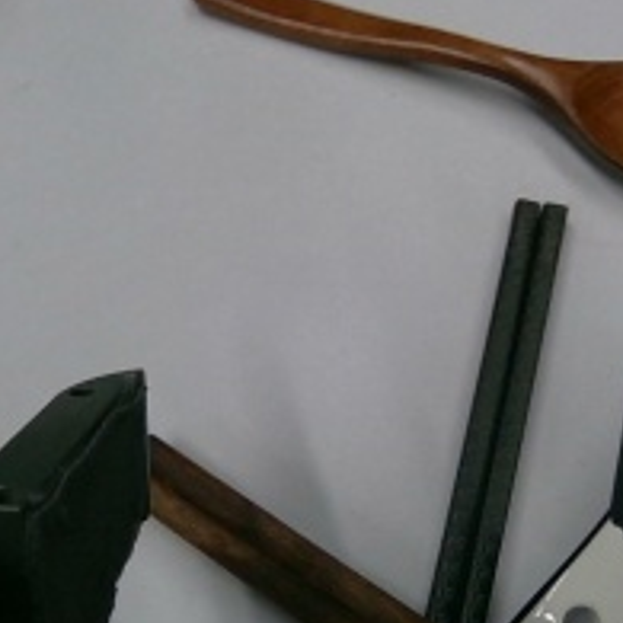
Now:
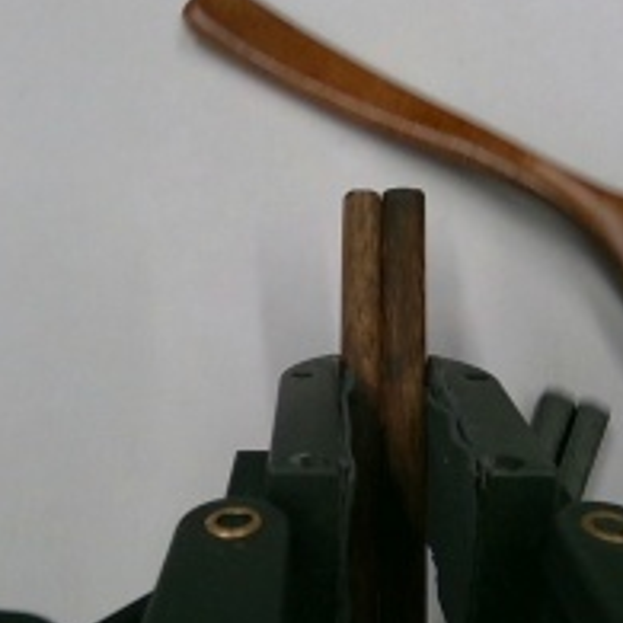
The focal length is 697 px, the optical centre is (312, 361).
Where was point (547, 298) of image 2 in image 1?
[506, 146]
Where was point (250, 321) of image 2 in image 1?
[277, 191]
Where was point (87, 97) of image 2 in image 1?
[120, 59]
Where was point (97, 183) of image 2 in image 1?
[139, 116]
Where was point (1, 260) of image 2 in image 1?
[71, 177]
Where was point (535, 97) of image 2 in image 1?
[473, 15]
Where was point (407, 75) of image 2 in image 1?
[371, 13]
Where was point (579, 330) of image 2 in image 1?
[535, 164]
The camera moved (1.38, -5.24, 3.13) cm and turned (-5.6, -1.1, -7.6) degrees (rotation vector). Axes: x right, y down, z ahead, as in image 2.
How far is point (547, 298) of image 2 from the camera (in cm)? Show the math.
Same point in image 1: (506, 146)
Lens distortion: small
Without the rotation = (506, 146) rotated by (5.6, 1.1, 7.6) degrees = (560, 98)
Disparity in y = 98 - 298 = -200 px
Pixels from centre = 98 - 361 = -263 px
Depth = (focal length * move down - pixels from centre * move ahead) / disparity = (697 * (-5.24) - (-263) * 3.13) / (-200) = (-3652.28 - (-823.19)) / (-200) = -2829.09 / (-200) = 14.1 cm
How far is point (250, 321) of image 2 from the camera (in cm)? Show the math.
Same point in image 1: (277, 191)
Lens distortion: small
Without the rotation = (277, 191) rotated by (5.6, 1.1, 7.6) degrees = (318, 115)
Disparity in y = 115 - 321 = -206 px
Pixels from centre = 115 - 361 = -246 px
Depth = (focal length * move down - pixels from centre * move ahead) / disparity = (697 * (-5.24) - (-246) * 3.13) / (-206) = (-3652.28 - (-769.98)) / (-206) = -2882.3 / (-206) = 14.0 cm
